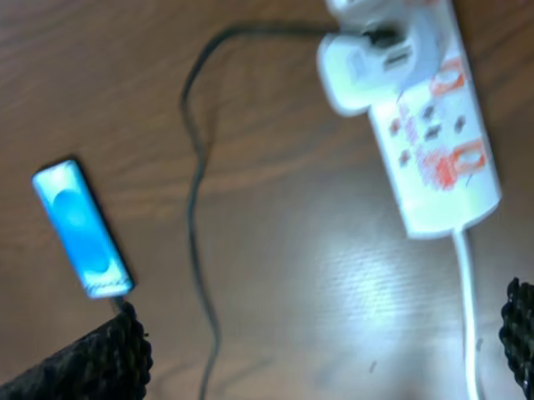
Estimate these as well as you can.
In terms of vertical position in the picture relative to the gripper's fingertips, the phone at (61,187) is further up.
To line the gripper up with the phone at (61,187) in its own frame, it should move 27.4 centimetres left and 8.0 centimetres down.
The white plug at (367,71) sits 15.8 centimetres from the gripper's fingertips.
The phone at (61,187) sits 40.4 centimetres from the gripper's fingertips.
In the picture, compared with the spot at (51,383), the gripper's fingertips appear higher.
